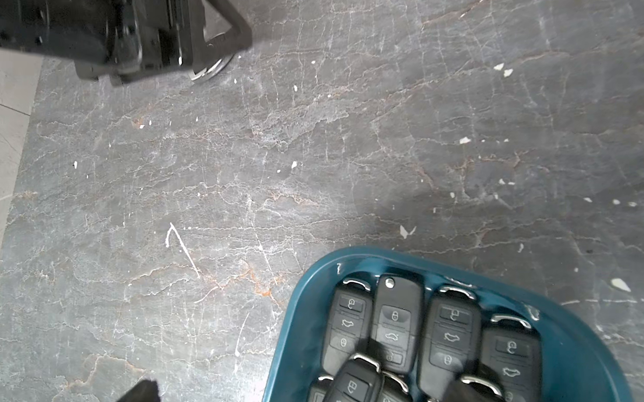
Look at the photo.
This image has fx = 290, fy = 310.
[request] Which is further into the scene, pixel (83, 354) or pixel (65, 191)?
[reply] pixel (65, 191)
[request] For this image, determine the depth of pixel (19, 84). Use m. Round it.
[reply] about 0.48 metres
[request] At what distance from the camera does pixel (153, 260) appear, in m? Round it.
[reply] about 0.31 metres
